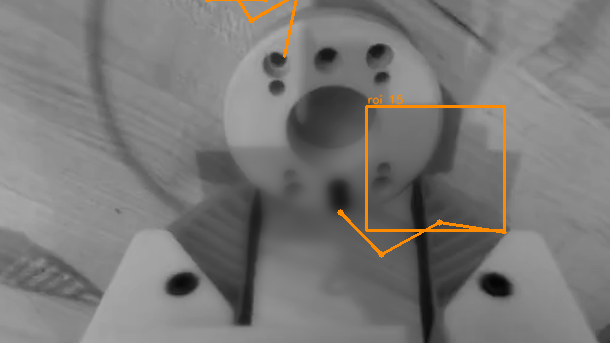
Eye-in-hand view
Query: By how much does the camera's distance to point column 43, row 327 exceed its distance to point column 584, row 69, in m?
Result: Point column 43, row 327 is farther by 0.101 m.
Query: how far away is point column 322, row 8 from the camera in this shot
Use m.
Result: 0.170 m.
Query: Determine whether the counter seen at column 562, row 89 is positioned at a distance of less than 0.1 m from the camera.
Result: No
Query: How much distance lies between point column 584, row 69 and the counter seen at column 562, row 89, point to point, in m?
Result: I'd say 0.011 m.
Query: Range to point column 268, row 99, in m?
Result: Depth: 0.170 m.
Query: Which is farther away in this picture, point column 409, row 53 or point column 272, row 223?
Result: That would be point column 272, row 223.
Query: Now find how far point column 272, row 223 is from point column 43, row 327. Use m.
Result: Approximately 0.167 m.
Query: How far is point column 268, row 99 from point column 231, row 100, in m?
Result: Roughly 0.015 m in a straight line.
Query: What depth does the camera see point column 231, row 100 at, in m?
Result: 0.172 m.
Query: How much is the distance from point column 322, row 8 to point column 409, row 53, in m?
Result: Straight line: 0.039 m.
